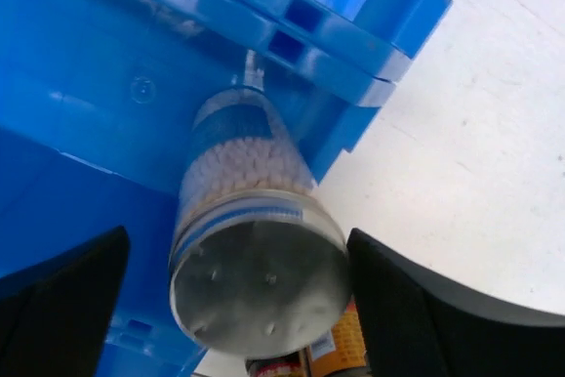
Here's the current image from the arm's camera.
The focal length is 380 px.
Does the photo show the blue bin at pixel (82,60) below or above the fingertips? above
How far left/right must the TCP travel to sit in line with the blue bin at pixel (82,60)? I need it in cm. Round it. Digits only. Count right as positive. -9
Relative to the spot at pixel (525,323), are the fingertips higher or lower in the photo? higher
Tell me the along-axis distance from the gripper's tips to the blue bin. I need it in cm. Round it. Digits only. 12
